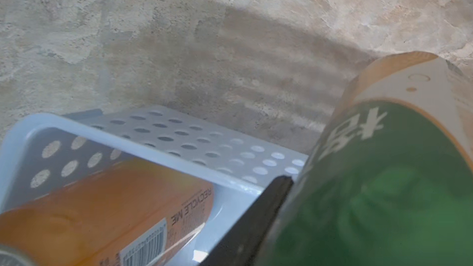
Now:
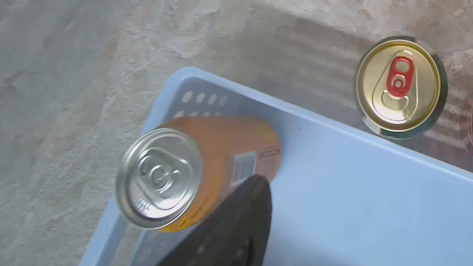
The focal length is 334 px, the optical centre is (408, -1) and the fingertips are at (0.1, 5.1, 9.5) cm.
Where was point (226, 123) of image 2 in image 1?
[112, 189]
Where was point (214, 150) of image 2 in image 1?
[75, 261]
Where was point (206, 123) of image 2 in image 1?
[66, 209]
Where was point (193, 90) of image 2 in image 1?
[59, 139]
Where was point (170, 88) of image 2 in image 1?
[16, 145]
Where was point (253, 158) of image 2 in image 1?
[160, 231]
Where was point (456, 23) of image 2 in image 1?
[442, 15]
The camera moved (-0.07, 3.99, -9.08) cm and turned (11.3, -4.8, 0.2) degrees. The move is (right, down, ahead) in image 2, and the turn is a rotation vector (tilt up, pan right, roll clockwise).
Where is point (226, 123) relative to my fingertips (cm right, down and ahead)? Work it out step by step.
Match in image 1: (112, 189)
Lens distortion: small
With the camera's turn undone = (112, 189) rotated by (-11.3, 4.8, -0.2) degrees = (123, 271)
Parallax in y = 271 - 123 = 148 px
Pixels from centre = 271 - (-1) = 272 px
Depth = (focal length * move down - pixels from centre * move ahead) / parallax = (334 * 3.99 - 272 * (-9.08)) / 148 = (1332.66 - (-2469.76)) / 148 = 3802.42 / 148 = 25.7 cm
Right of the camera ≈ -14.0 cm
Down from the camera ≈ 8.8 cm
Offset = (right, down, depth) - fingertips = (-14.0, 8.8, 25.7) - (0.1, 5.1, 9.5) = (-14.1, 3.7, 16.2) cm
If I closed now, would that point be between the fingertips? no
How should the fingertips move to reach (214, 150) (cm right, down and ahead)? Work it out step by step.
Match in image 1: (75, 261)
Lens distortion: small
With the camera's turn undone = (75, 261) rotated by (-11.3, 4.8, -0.2) degrees = (71, 359)
Parallax in y = 359 - 150 = 209 px
Pixels from centre = 359 - (-1) = 360 px
Depth = (focal length * move down - pixels from centre * move ahead) / parallax = (334 * 3.99 - 360 * (-9.08)) / 209 = (1332.66 - (-3268.8)) / 209 = 4601.46 / 209 = 22.0 cm
Right of the camera ≈ -12.8 cm
Down from the camera ≈ 9.2 cm
Offset = (right, down, depth) - fingertips = (-12.8, 9.2, 22.0) - (0.1, 5.1, 9.5) = (-12.9, 4.1, 12.5) cm
If I closed now, would that point be between the fingertips? no
